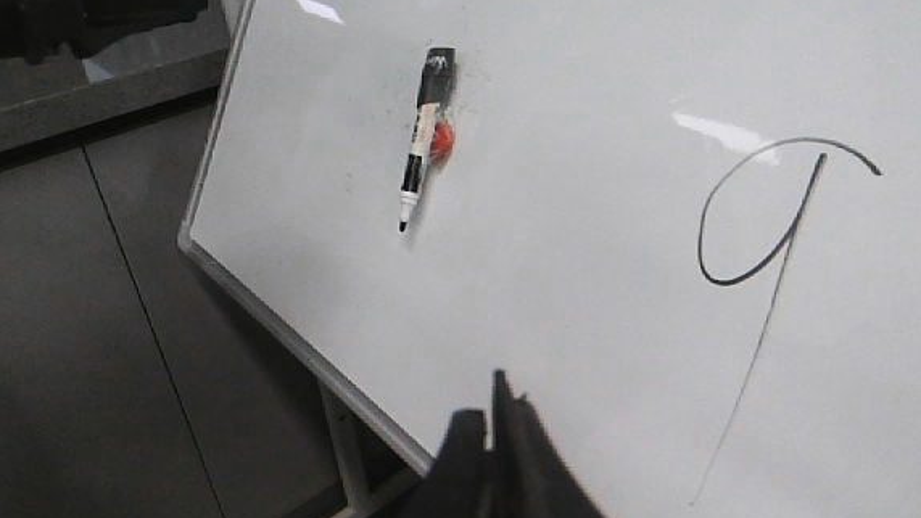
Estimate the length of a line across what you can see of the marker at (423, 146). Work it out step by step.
Physical span ≈ 13.0 cm
Endpoints: (411, 216), (442, 48)
Span in pixels = √((442 − 411)² + (216 − 48)²) = 171 px
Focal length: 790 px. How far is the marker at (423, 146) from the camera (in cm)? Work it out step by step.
Depth = focal length × physical span / span in pixels = 790 × 13.0 / 171 = 60.1 cm
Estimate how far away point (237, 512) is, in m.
1.235
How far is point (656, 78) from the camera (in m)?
0.479
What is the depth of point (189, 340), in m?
1.057
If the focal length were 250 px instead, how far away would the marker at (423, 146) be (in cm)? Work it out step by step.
Depth = focal length × physical span / span in pixels = 250 × 13.0 / 171 = 19.0 cm
